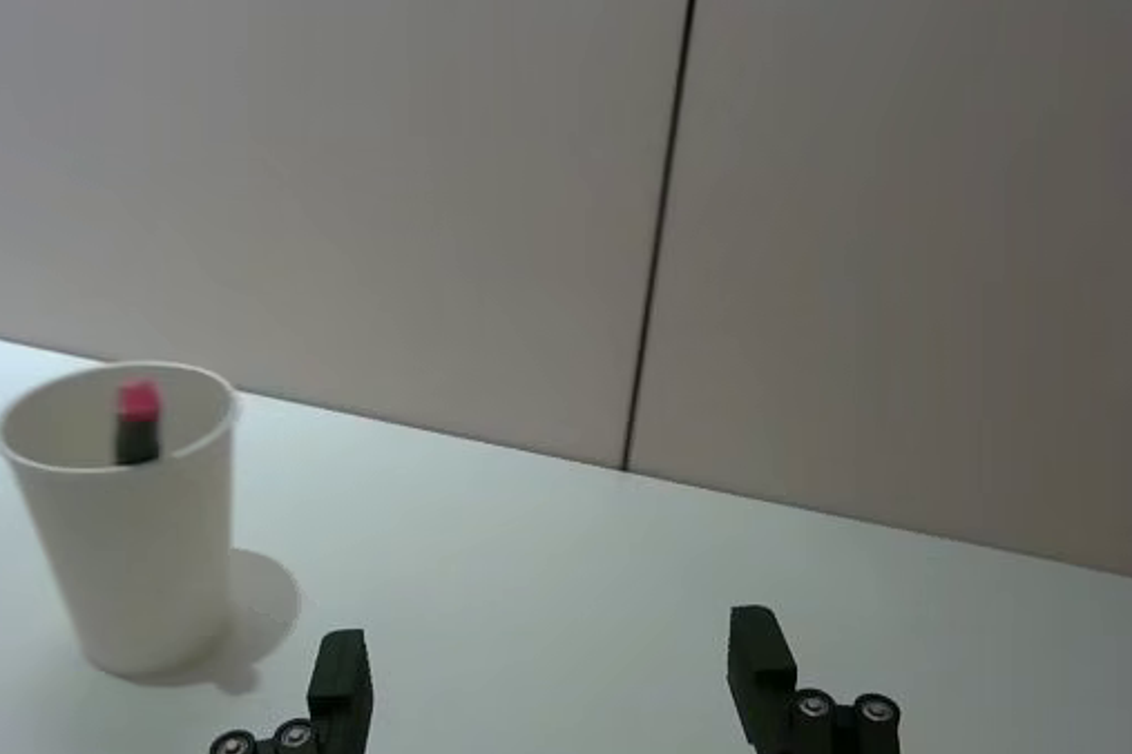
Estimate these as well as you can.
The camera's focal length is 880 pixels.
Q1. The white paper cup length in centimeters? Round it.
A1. roughly 13 cm

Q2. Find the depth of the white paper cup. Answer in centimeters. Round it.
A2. roughly 33 cm

